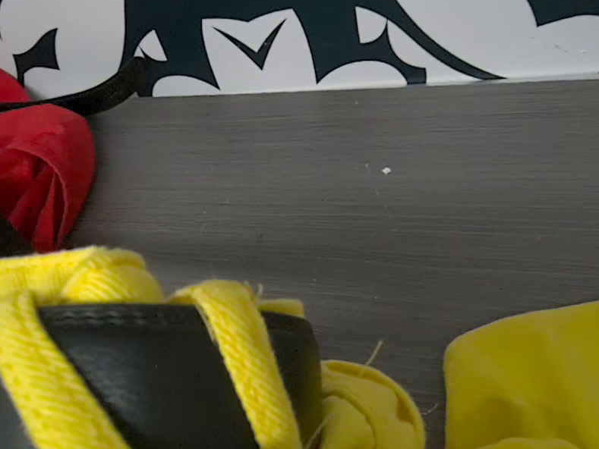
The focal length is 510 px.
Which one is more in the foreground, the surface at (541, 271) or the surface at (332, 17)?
surface at (541, 271)
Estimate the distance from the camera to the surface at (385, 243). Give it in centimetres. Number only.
42.6
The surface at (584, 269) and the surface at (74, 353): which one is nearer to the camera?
surface at (74, 353)
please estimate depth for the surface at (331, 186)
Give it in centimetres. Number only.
48.2
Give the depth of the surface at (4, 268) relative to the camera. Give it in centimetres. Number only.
9.6
